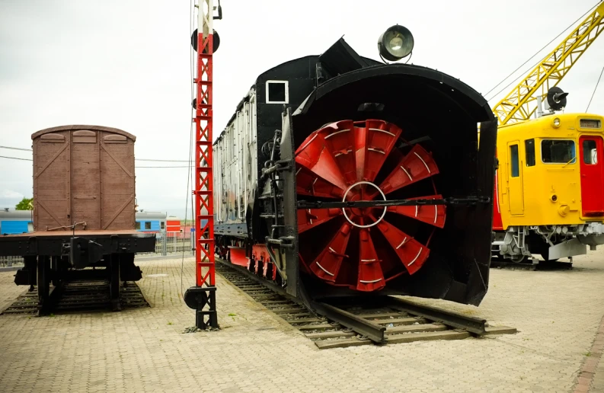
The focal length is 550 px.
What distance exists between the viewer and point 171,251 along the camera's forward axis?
98.5ft

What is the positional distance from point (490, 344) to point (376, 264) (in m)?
2.35

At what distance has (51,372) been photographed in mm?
5875

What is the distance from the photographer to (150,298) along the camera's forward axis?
38.6ft

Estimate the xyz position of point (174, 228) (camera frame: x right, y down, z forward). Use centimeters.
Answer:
(-1028, 260, 4453)

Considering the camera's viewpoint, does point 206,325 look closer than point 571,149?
Yes

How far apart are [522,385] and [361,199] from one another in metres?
4.13

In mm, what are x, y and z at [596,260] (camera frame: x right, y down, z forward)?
(10581, 2283, 19891)

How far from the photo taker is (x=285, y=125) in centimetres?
756

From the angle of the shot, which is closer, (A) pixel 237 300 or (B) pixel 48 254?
(B) pixel 48 254

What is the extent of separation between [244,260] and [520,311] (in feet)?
21.8

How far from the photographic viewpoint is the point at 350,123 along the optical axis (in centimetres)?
854

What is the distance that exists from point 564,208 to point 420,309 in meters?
8.66

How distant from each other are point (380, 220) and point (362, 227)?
0.30 metres

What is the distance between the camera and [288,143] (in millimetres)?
7297

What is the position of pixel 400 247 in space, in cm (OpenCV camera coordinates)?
(156, 82, 881)

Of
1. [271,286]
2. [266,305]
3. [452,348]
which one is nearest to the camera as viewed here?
[452,348]

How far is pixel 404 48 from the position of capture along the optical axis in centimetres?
870

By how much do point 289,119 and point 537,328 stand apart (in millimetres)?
4490

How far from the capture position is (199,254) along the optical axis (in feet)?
26.9

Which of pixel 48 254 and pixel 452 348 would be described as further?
pixel 48 254

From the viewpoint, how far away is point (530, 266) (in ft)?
55.0

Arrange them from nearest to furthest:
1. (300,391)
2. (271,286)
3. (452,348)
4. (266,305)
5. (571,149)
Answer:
(300,391) → (452,348) → (266,305) → (271,286) → (571,149)
